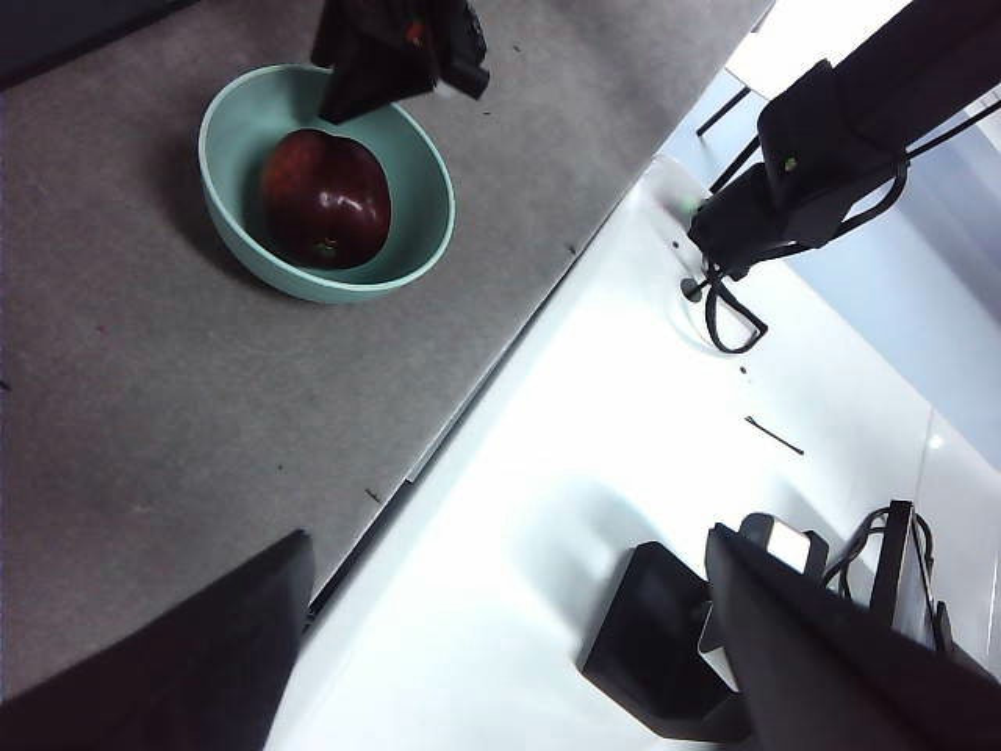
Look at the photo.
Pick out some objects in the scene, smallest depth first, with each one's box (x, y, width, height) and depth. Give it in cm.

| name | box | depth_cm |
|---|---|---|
| red apple | [263, 130, 128, 139] | 33.5 |
| green bowl | [199, 64, 256, 240] | 35.2 |

